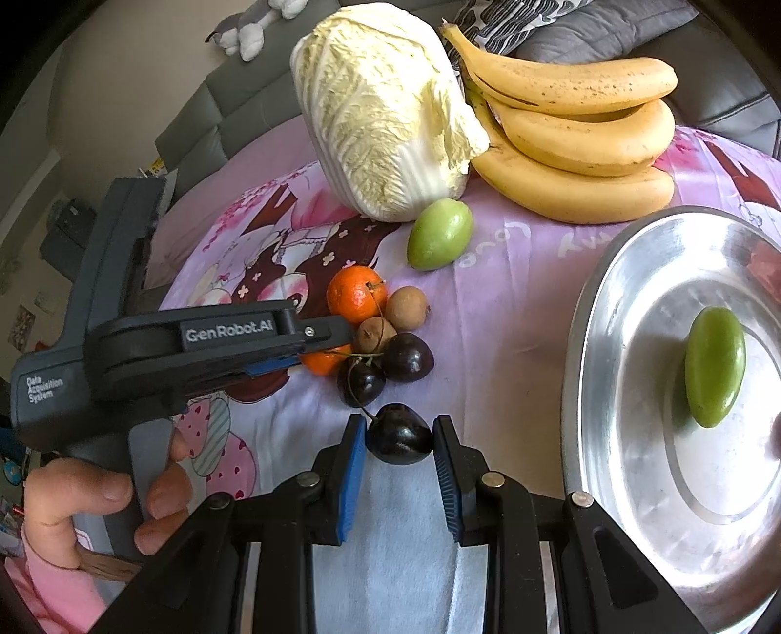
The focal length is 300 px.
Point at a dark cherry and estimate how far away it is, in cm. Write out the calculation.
Position in the image: (399, 434)
Edges: (379, 459), (419, 415)
Size in pixels = √((419 − 379)² + (459 − 415)²) = 59 px
Real size ≈ 2.4 cm
Depth = focal length × real size / size in pixels = 300 × 2.4 / 59 = 12.2 cm
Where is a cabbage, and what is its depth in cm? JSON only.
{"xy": [386, 108], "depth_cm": 12.4}
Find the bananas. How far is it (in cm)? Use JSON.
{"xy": [576, 142], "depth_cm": 12.7}
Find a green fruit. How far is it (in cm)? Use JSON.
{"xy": [440, 234], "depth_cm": 17.6}
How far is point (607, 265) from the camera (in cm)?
11.3
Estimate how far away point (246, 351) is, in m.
0.09
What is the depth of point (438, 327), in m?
0.17
